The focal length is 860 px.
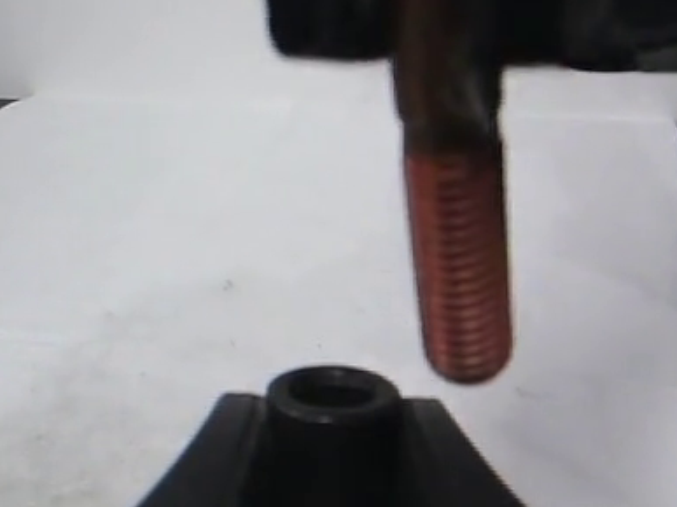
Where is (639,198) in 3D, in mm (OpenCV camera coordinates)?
(197, -36, 571)

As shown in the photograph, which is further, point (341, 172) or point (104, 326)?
point (341, 172)

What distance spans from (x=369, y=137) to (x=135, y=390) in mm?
348

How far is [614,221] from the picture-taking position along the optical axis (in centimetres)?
54.4

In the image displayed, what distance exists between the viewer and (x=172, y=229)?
0.577 meters

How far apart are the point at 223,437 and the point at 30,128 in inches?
29.20

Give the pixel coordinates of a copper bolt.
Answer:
(455,261)

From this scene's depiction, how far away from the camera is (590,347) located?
16.94 inches

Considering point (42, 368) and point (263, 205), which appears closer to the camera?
point (42, 368)

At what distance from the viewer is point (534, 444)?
371mm

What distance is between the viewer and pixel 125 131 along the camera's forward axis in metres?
0.753

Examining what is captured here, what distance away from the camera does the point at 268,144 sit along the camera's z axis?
0.704m

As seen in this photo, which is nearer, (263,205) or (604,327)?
(604,327)

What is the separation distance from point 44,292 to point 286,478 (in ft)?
1.438

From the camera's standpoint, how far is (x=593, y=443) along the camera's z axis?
0.370 m

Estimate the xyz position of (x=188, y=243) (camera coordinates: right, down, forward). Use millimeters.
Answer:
(-98, -6, 557)

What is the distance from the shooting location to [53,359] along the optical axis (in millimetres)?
450

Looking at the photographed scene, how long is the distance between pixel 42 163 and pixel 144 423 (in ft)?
1.206
